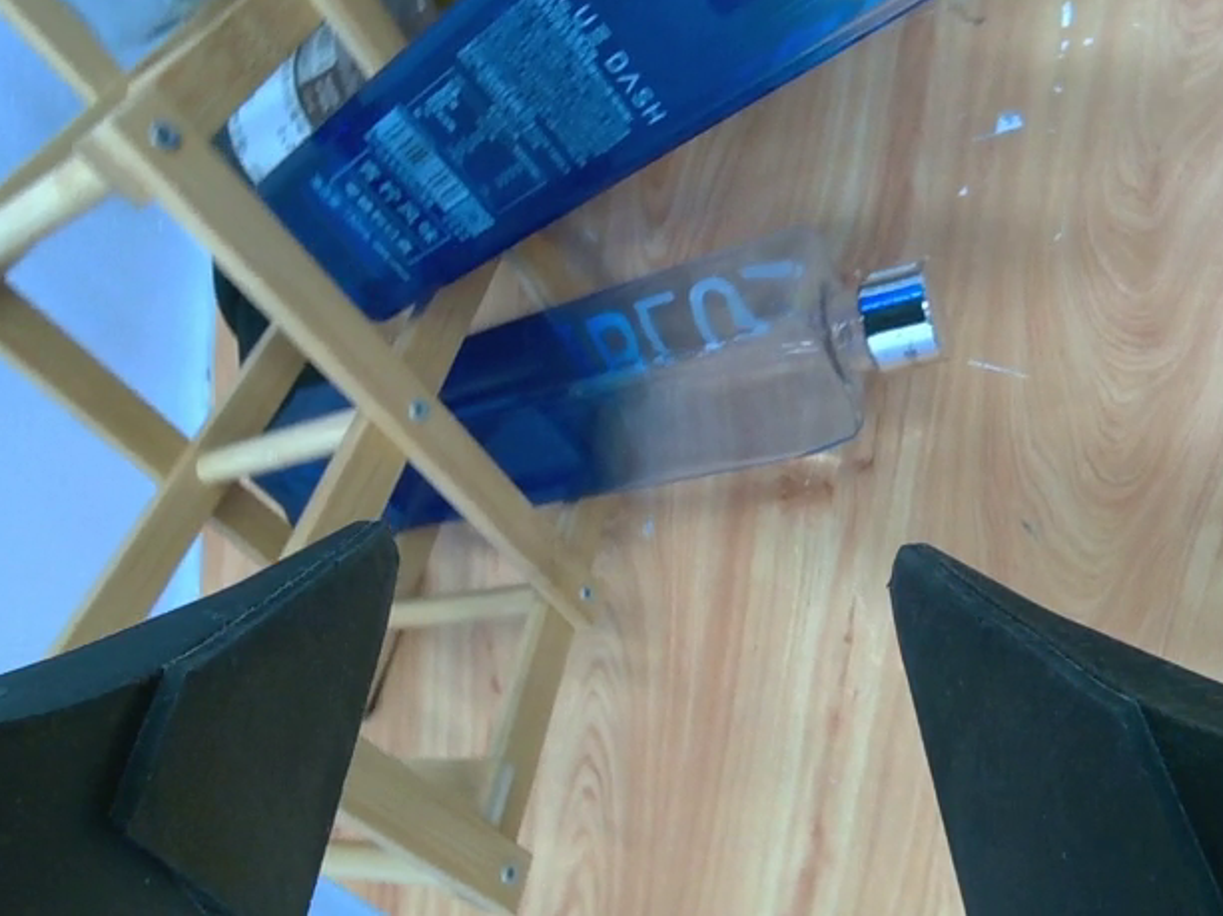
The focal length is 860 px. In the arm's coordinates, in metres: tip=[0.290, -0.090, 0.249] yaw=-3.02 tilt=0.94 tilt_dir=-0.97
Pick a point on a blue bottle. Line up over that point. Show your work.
Blue bottle: at (681, 378)
Going straight down, the gripper lands at: (956, 463)
Error right in the image ≈ -0.077 m
Error up in the image ≈ 0.033 m
Image right, in the arm's axes = (cos(yaw), sin(yaw)) = (cos(-3.02), sin(-3.02)) = (-0.993, -0.121)
Image up, in the arm's axes = (-sin(yaw), cos(yaw)) = (0.121, -0.993)
Move = error right * image right + error up * image up = -0.077 * (-0.993, -0.121) + 0.033 * (0.121, -0.993) = (0.080, -0.023) m
Target = tip + move = (0.290, -0.090) + (0.080, -0.023) = (0.370, -0.113) m
Length of the move = sqrt(0.080^2 + (-0.023)^2) = 0.083 m
Lined up before moving (within 0.02 m)? 0.083 >= 0.02, so no
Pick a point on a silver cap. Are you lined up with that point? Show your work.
Silver cap: at (902, 342)
Going straight down, the gripper lands at: (956, 463)
Error right in the image ≈ 0.001 m
Error up in the image ≈ 0.044 m
Image right, in the arm's axes = (cos(yaw), sin(yaw)) = (cos(-3.02), sin(-3.02)) = (-0.993, -0.121)
Image up, in the arm's axes = (-sin(yaw), cos(yaw)) = (0.121, -0.993)
Move = error right * image right + error up * image up = 0.001 * (-0.993, -0.121) + 0.044 * (0.121, -0.993) = (0.004, -0.044) m
Target = tip + move = (0.290, -0.090) + (0.004, -0.044) = (0.294, -0.134) m
Length of the move = sqrt(0.004^2 + (-0.044)^2) = 0.044 m
Lined up (within 0.02 m)? 0.044 >= 0.02, so no
